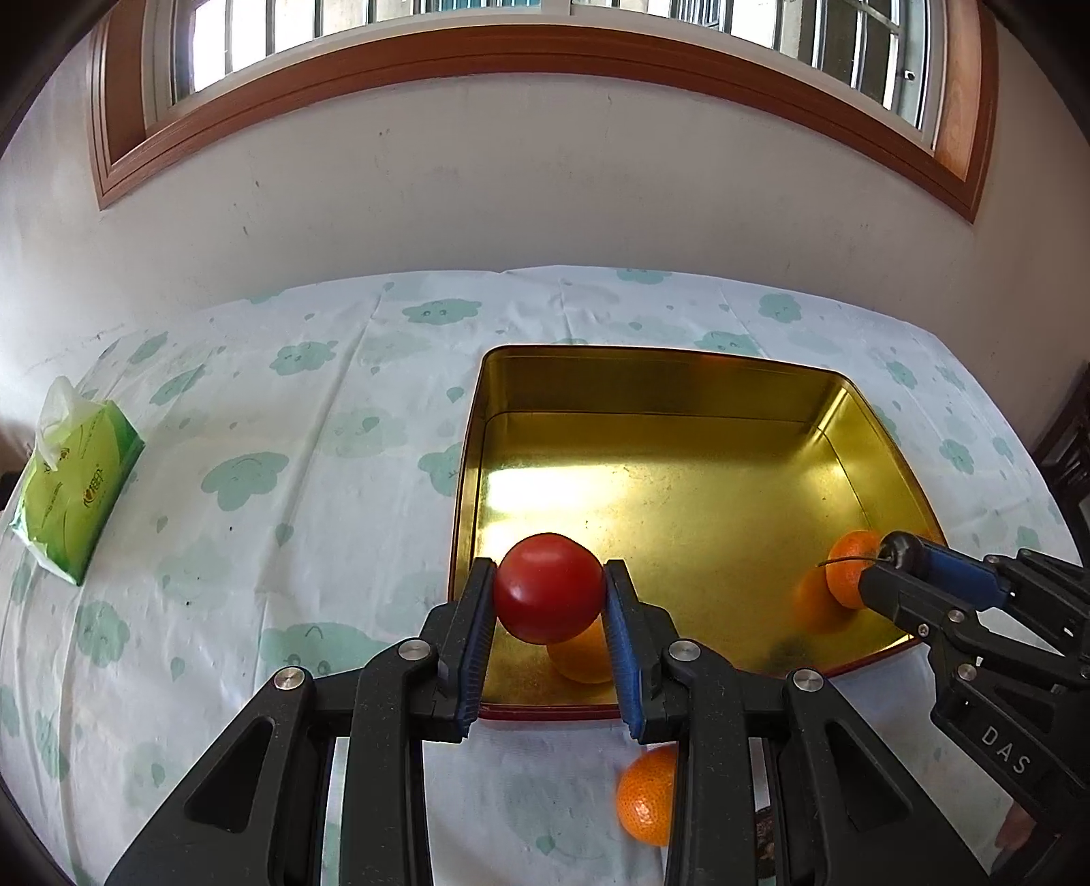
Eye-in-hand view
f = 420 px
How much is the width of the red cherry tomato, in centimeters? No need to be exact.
3

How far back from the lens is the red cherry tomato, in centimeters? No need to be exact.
10

